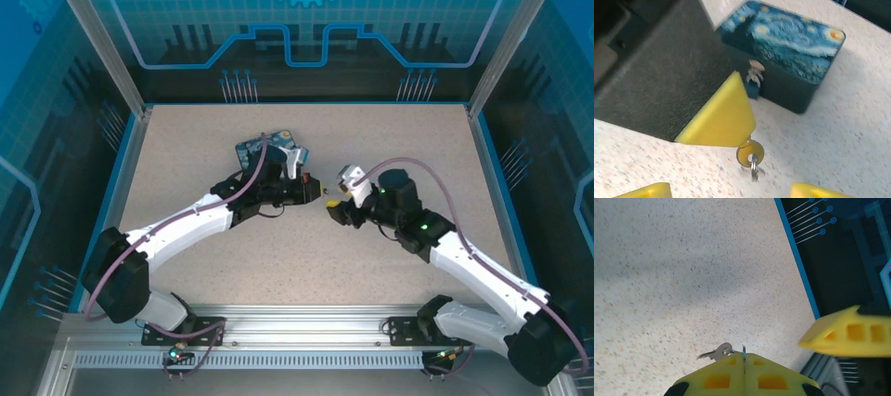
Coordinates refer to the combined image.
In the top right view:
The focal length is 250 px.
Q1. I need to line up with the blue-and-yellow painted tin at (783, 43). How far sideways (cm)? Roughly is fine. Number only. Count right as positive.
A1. 8

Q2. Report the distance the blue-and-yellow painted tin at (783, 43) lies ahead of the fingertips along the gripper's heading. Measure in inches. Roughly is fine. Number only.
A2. 11

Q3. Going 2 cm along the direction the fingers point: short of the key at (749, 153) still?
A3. yep

